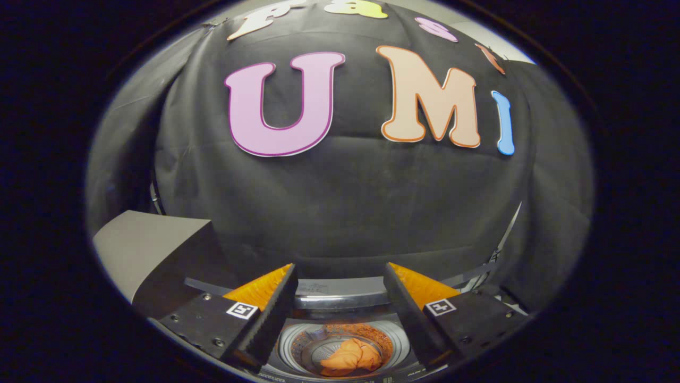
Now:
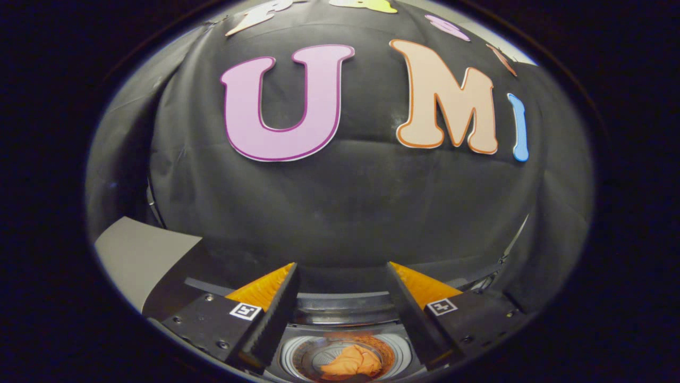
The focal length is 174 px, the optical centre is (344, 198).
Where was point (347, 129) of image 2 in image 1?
[338, 127]
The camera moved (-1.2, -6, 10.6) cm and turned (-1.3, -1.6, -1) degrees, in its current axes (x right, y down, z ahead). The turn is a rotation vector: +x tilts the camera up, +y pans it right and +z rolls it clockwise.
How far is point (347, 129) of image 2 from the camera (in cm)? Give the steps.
Same point in image 1: (338, 127)
Lens distortion: too large to triangulate
Depth by eye ≈ 24.0 cm
